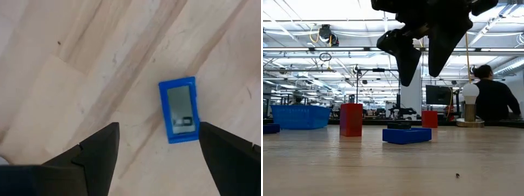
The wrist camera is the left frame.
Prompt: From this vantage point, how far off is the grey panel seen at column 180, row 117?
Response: 170 mm

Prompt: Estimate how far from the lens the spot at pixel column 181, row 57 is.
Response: 168 mm

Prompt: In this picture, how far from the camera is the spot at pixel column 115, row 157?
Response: 94 mm

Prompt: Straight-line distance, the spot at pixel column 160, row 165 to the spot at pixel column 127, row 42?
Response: 132 mm

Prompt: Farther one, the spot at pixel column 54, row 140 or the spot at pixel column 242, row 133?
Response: the spot at pixel column 54, row 140

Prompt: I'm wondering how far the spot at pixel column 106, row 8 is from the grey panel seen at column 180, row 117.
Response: 129 mm

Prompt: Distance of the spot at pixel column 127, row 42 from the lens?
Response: 173 mm

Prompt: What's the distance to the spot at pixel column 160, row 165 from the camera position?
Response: 187 mm

